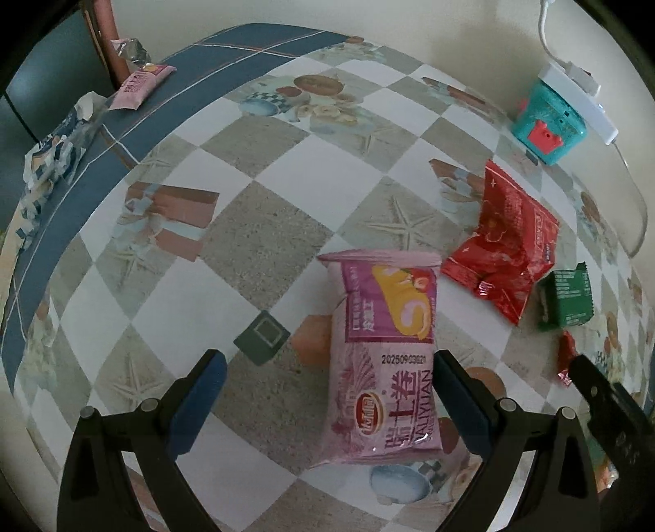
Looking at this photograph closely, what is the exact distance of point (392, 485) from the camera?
0.10 m

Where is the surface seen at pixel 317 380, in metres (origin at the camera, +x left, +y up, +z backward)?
(0.005, -0.050, -0.121)

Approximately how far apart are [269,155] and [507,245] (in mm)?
168

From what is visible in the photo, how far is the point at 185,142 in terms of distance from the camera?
16.4cm

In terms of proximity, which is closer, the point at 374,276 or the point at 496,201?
the point at 374,276

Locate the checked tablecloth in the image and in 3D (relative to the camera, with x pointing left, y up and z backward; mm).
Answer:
(262, 228), at (38, 31, -143)

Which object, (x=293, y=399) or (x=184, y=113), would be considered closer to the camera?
(x=293, y=399)

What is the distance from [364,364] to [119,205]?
0.21 metres

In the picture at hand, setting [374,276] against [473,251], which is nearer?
[374,276]

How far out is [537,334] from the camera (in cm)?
13.4

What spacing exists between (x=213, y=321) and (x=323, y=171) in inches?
4.63

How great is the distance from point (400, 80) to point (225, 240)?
0.867 ft

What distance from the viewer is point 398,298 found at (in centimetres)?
10.0

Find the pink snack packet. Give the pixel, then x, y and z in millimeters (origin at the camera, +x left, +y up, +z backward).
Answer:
(387, 359), at (-23, -30, -91)

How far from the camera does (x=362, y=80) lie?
0.20 meters

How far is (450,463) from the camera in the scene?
4.24 inches

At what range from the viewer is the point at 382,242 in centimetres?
14.6

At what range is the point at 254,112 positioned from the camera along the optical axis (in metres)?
0.18

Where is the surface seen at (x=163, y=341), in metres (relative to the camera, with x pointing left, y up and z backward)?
(0.093, -0.035, -0.119)
